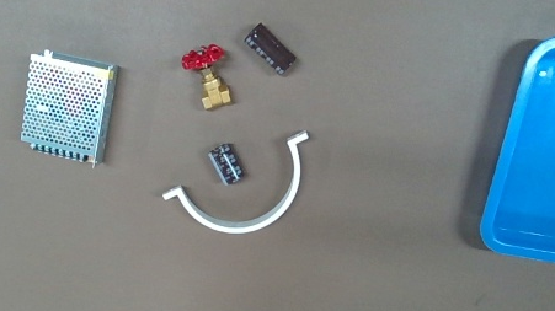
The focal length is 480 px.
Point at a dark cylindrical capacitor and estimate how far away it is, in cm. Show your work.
Position in the image: (270, 48)
Opposite edges: (250, 30), (289, 68)
Size in the image = sqrt((289 - 250)**2 + (68 - 30)**2) = 54 px
True size ~ 6.4 cm
Depth = focal length * true size / size in the image = 480 * 6.4 / 54 = 56.9 cm
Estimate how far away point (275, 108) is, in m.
0.603
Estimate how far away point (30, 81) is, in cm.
58.5
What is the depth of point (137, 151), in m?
0.629
